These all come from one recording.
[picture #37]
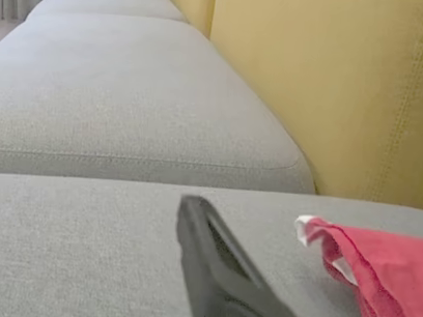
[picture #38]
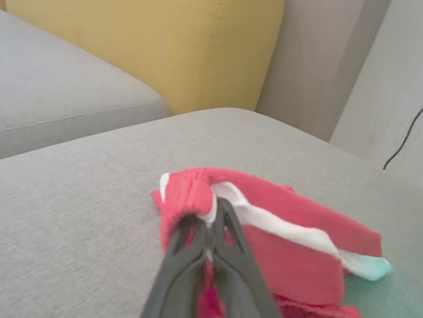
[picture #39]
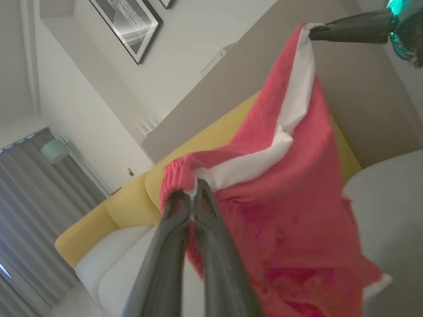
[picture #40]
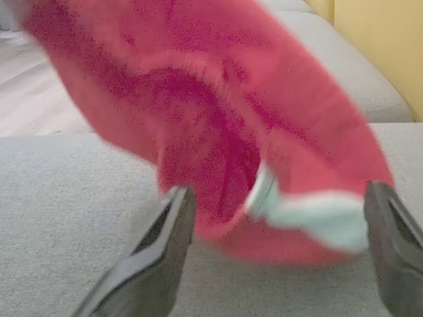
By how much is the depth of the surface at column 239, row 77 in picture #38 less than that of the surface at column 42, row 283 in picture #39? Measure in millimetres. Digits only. 1600
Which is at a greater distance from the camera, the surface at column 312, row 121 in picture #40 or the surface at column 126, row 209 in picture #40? surface at column 126, row 209 in picture #40
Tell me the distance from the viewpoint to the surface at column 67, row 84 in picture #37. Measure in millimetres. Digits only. 762
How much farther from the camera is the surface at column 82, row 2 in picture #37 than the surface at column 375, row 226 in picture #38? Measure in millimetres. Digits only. 1456
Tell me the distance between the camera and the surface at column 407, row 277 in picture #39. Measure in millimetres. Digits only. 297
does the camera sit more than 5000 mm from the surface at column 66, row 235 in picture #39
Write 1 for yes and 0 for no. 0
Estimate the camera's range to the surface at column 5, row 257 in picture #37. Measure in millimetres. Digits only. 308
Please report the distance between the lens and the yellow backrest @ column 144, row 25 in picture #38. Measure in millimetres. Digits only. 788
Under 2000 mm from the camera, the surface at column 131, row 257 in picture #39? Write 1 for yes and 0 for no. 1
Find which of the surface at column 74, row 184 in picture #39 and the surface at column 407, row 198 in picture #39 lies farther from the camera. surface at column 74, row 184 in picture #39
